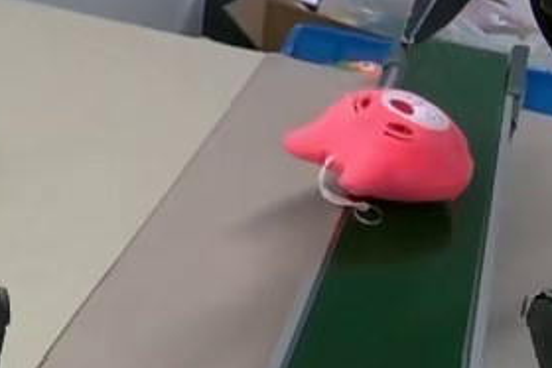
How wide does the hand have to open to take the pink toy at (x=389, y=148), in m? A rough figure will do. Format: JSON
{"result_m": 0.06}
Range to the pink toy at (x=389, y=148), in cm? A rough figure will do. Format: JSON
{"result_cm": 40}
